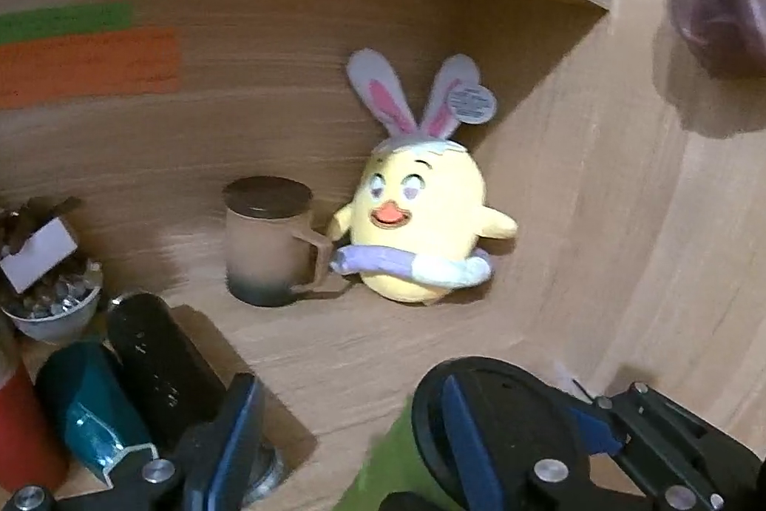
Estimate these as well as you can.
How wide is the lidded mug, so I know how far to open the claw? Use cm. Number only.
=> 10.3
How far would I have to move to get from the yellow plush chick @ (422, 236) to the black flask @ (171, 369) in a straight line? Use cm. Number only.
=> 26.8
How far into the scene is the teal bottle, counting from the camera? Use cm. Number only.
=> 25.3
